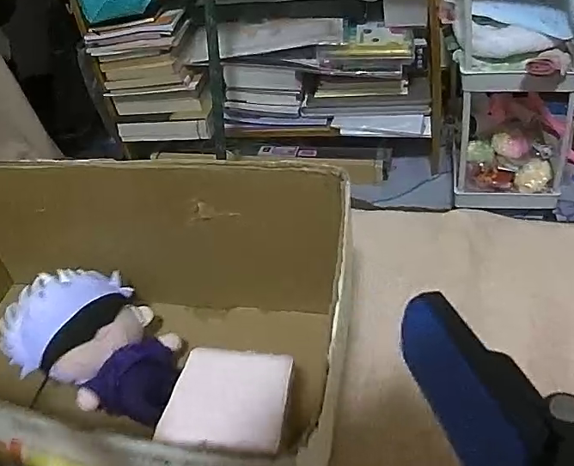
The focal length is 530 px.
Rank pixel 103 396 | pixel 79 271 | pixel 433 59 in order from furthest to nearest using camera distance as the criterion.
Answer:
pixel 433 59 > pixel 79 271 > pixel 103 396

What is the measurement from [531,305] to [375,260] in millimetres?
109

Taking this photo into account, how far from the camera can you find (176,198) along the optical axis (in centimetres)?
27.4

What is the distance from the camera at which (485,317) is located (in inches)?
11.94

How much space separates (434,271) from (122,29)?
2.636ft

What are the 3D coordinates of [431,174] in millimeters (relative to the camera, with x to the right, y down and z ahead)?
(294, -109, 1038)

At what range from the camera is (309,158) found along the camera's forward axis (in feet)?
3.552

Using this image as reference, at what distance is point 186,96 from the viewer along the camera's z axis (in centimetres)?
100.8

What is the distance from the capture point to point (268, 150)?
3.592 feet

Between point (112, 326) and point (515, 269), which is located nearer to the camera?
point (112, 326)

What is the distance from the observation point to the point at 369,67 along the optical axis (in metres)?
0.934

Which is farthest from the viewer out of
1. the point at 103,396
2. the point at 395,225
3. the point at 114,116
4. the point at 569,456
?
the point at 114,116

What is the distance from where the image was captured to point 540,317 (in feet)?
0.967

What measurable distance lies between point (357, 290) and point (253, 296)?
0.067m

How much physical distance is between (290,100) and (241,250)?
0.762m

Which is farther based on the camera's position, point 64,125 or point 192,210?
point 64,125

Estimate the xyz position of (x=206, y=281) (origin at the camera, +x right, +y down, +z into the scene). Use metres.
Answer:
(-0.047, 0.029, 0.311)

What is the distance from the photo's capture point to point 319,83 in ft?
3.311

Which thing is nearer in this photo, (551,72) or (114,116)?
(551,72)

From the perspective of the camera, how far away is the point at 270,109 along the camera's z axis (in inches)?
40.11

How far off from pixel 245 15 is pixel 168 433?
2.932ft

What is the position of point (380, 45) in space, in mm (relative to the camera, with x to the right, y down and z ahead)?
(178, -332, 912)

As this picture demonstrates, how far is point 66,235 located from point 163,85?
2.465ft
